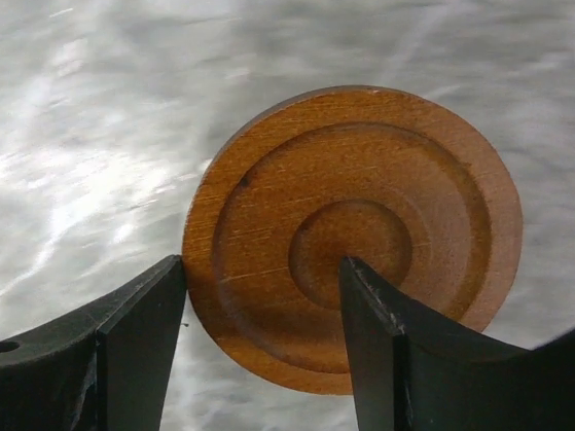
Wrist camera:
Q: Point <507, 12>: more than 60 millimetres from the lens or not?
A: Yes.
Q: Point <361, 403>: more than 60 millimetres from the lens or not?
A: Yes.
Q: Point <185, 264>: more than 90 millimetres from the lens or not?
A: Yes.
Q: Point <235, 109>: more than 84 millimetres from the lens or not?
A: Yes.
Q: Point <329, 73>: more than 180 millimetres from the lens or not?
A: No.
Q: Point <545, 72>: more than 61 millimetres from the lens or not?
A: Yes.
